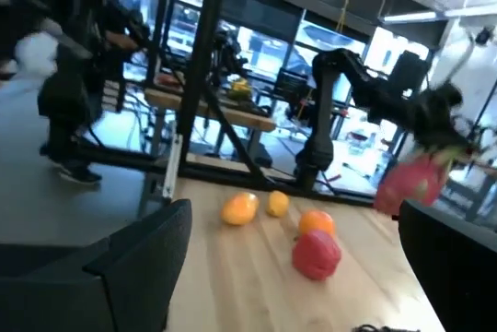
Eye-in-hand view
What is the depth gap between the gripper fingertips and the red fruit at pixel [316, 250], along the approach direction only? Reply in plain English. Looks like 33 centimeters.
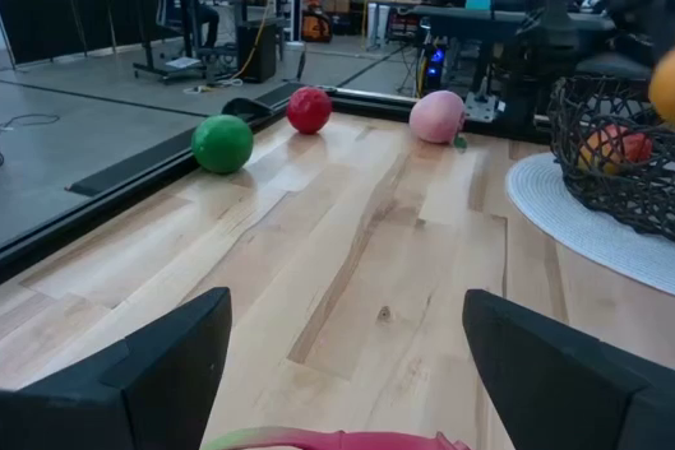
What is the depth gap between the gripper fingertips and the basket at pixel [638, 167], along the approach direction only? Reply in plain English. Looks like 30 centimeters.
